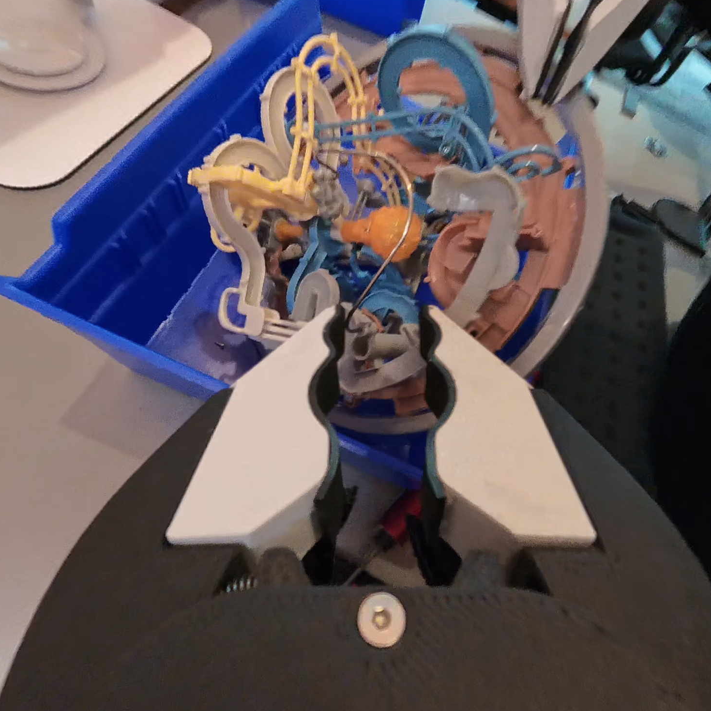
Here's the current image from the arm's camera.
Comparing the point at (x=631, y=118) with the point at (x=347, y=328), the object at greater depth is the point at (x=631, y=118).
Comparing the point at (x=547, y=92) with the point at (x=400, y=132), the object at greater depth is the point at (x=400, y=132).
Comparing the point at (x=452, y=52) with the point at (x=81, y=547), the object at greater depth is the point at (x=452, y=52).
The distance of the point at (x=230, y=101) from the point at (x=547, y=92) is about 6.8 inches.
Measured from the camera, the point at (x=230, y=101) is 9.0 inches away.
